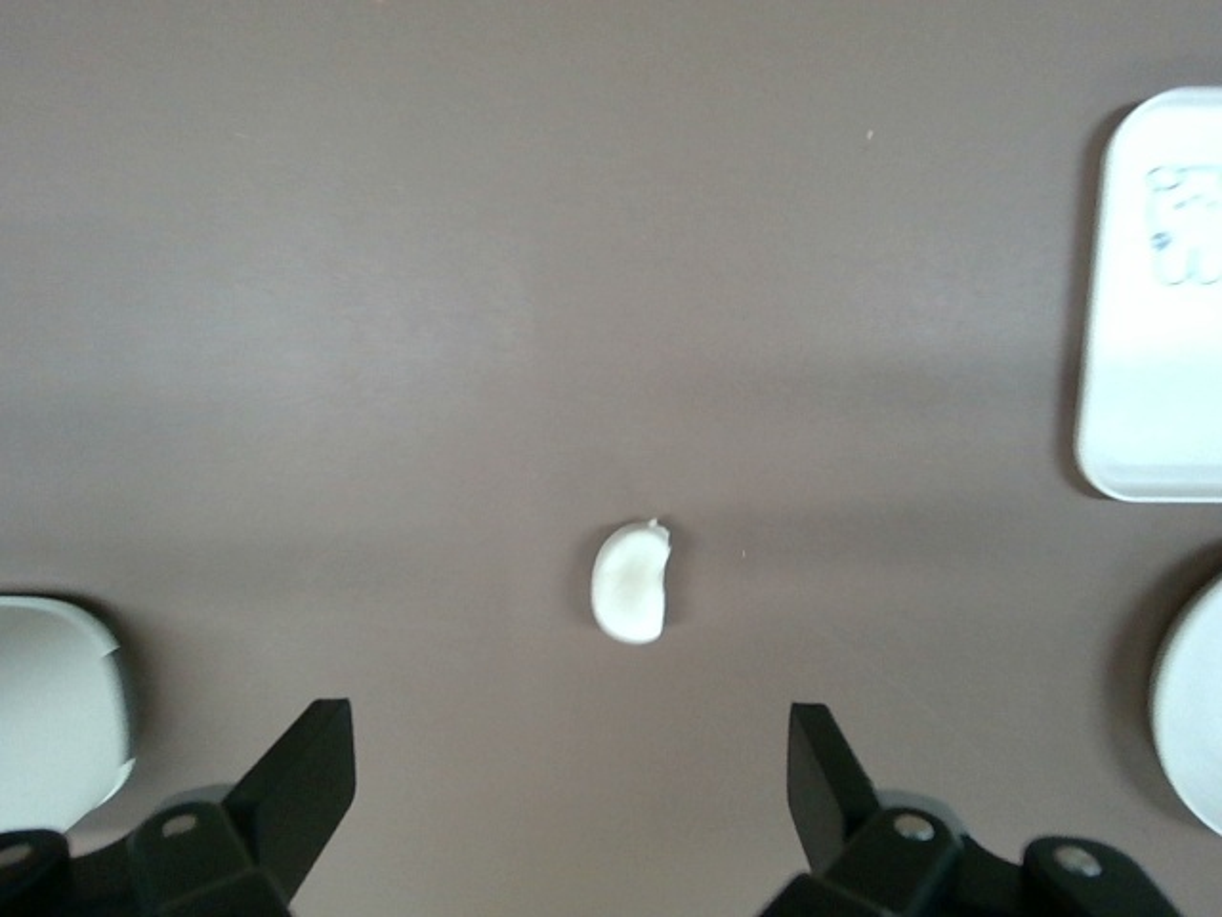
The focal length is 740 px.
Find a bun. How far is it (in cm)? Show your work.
Pixel: (631, 583)
Edge pixels: (625, 642), (634, 522)
Apparent size = √((634 - 625)² + (642 - 522)²) = 120 px
Actual size ≈ 6.8 cm
Distance from the camera = focal length × actual size / apparent size = 740 × 6.8 / 120 = 41.9 cm
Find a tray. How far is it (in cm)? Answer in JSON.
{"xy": [1156, 308], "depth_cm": 41.2}
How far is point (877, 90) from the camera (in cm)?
39.7
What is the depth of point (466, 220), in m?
0.406
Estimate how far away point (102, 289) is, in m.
0.410
